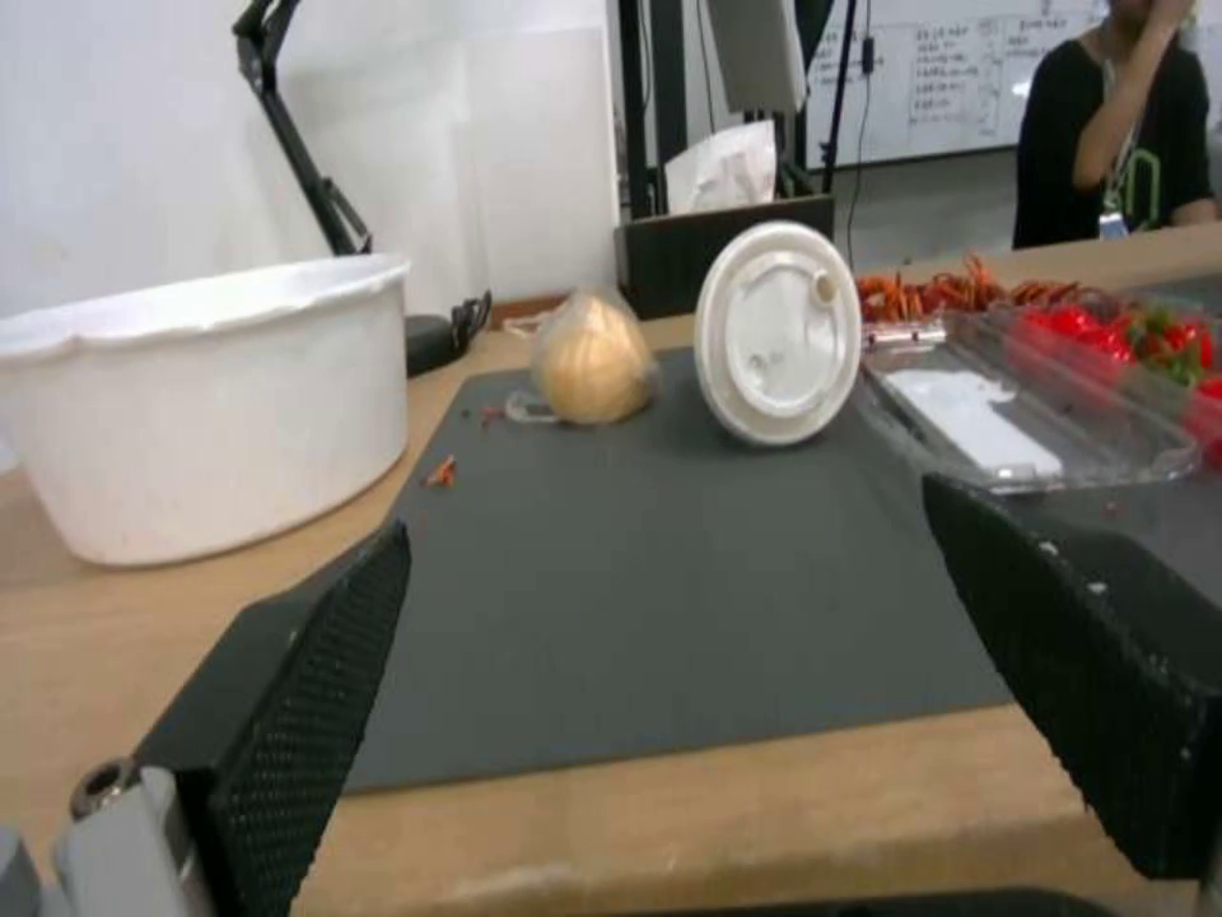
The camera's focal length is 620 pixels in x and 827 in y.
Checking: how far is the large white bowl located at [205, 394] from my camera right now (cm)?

The depth is 28.5 centimetres.

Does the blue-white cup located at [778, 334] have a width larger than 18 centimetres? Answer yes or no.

No.

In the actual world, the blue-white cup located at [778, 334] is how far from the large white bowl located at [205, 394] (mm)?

It comes to 278 millimetres.

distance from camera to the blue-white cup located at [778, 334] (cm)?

I'd say 32.1 centimetres.

